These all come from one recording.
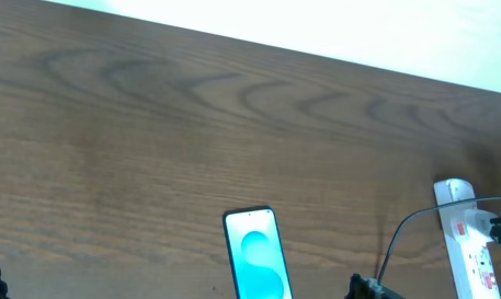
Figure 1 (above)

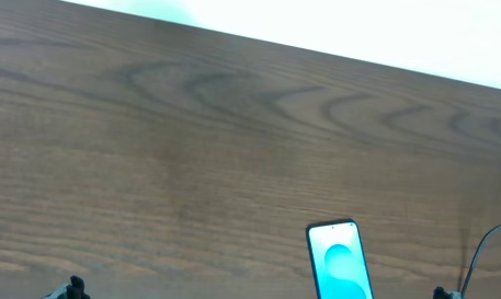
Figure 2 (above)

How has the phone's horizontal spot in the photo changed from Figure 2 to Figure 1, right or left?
Left

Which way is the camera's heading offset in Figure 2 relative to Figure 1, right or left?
Left

